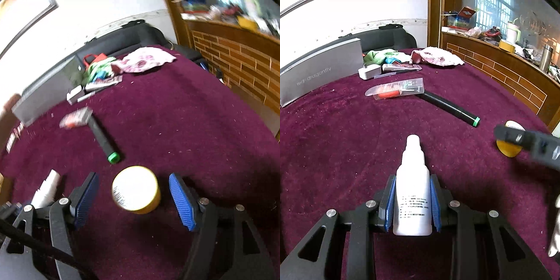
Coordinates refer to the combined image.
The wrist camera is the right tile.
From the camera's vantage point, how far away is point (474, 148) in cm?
15.4

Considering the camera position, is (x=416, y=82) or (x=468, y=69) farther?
(x=468, y=69)

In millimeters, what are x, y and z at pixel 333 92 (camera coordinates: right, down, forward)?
(-194, -110, 239)

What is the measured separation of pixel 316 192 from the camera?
4.10 inches

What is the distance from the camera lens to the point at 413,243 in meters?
0.086

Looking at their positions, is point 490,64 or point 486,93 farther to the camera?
point 490,64

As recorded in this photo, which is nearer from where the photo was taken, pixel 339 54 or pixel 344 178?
pixel 344 178

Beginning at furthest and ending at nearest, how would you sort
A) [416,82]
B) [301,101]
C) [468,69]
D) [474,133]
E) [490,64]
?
[490,64]
[468,69]
[301,101]
[416,82]
[474,133]

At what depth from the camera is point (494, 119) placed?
0.196 m

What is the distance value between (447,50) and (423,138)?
4.086ft

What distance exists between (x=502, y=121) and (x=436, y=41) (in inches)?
57.79

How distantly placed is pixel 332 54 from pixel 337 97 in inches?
5.17

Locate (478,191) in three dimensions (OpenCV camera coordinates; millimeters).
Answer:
(61, 52, 119)

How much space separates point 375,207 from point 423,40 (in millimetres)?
1779

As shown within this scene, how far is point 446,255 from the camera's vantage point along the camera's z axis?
79mm

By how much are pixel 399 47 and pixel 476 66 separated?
2.601 ft

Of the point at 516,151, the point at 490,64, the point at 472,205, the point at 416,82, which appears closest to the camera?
the point at 472,205

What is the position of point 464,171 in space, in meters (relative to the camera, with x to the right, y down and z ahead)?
(0.048, 0.033, 0.134)

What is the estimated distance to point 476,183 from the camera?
124 millimetres

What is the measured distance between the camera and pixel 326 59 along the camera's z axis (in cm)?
21.8

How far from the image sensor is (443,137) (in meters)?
0.163

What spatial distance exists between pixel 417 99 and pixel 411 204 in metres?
0.174

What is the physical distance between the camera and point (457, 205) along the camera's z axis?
7.4cm
